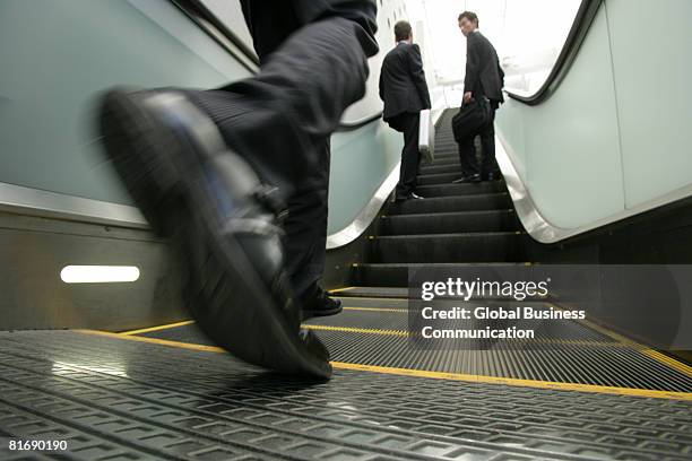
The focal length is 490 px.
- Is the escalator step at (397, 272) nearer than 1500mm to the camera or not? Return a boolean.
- False
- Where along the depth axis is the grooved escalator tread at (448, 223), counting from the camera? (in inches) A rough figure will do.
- It's about 137in away.
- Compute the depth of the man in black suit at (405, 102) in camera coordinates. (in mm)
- Approximately 4054mm.
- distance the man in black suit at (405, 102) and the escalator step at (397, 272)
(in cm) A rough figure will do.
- approx 164cm
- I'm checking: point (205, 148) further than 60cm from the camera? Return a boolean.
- True
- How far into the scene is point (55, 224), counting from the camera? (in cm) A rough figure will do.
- Point (55, 224) sits about 151cm away.
